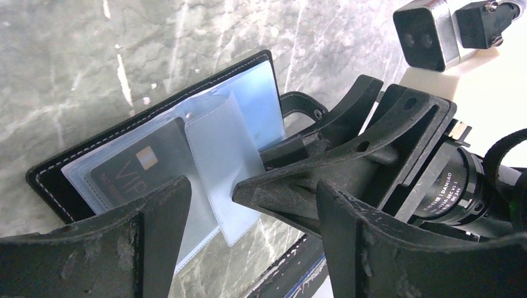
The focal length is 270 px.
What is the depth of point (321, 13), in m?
0.243
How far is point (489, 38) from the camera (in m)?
0.142
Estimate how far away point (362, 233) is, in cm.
8.0
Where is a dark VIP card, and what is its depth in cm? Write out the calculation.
Location: (156, 159)
Endpoints: (100, 190), (186, 142)
Size in pixels = √((186 - 100)² + (190 - 142)²) = 98 px
Physical size ≈ 5.0 cm
Distance from the camera = focal length · physical size / size in pixels = 270 · 5.0 / 98 = 13.8 cm
